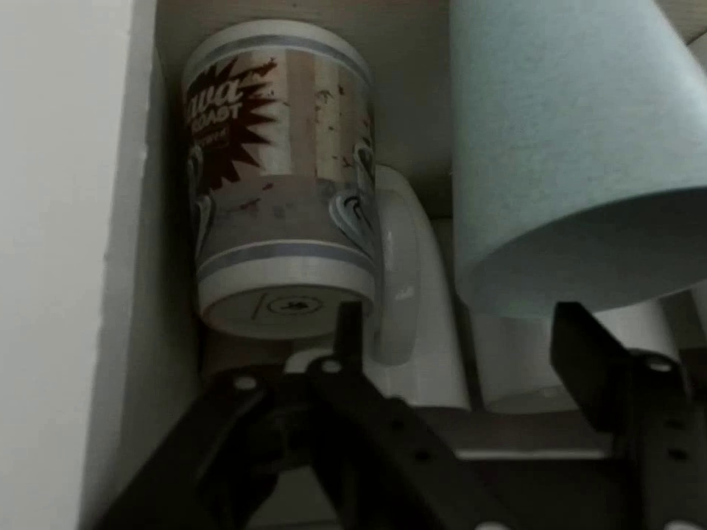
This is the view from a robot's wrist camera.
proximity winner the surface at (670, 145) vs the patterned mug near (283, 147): The surface at (670, 145).
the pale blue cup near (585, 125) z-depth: 5.0 inches.
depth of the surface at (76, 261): 3.9 inches.
